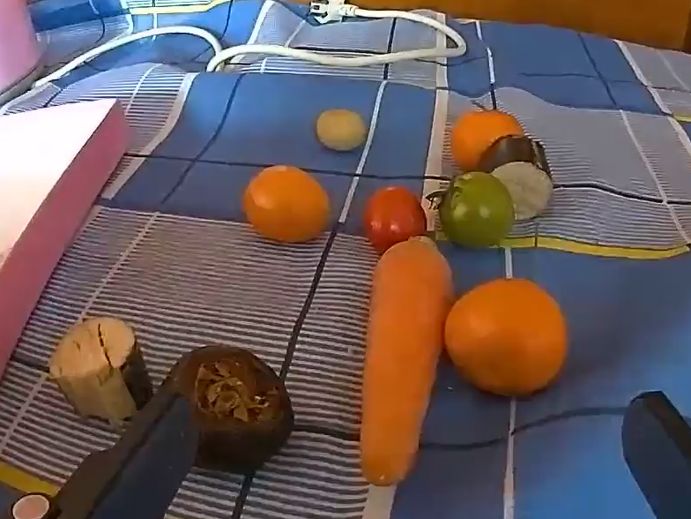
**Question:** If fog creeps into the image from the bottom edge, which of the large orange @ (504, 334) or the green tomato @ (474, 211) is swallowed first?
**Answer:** the large orange

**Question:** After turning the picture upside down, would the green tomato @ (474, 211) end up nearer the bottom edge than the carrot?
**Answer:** yes

